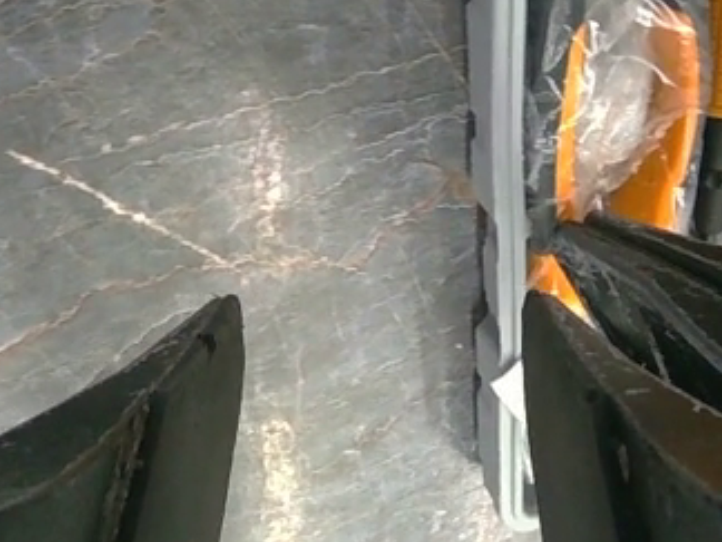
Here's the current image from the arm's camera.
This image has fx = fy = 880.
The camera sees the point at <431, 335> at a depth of 0.27 m.
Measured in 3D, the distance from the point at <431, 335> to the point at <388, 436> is 0.04 m.
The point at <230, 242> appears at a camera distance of 0.23 m.
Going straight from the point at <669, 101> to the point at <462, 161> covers 0.06 m.
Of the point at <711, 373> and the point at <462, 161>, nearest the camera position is the point at <711, 373>.
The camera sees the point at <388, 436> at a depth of 0.28 m.
